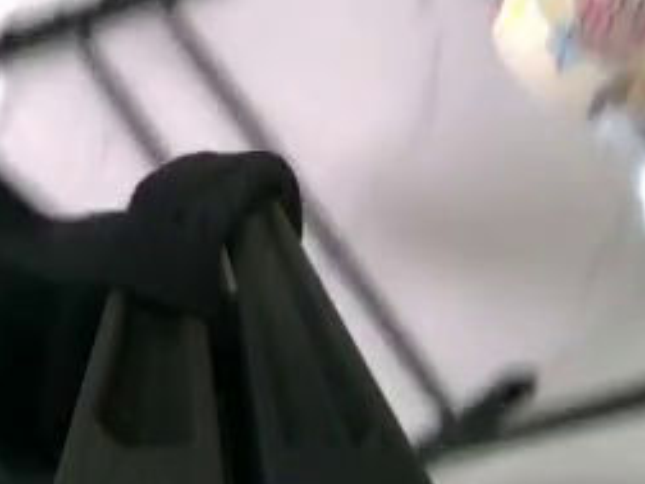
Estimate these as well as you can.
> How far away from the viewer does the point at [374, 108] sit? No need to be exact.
Approximately 1.3 metres.
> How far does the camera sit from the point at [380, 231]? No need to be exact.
Approximately 1.2 metres.
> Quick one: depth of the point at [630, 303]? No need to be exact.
Approximately 1.3 metres.
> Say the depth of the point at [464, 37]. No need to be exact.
Approximately 1.4 metres.
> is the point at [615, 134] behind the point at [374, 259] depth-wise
Yes.
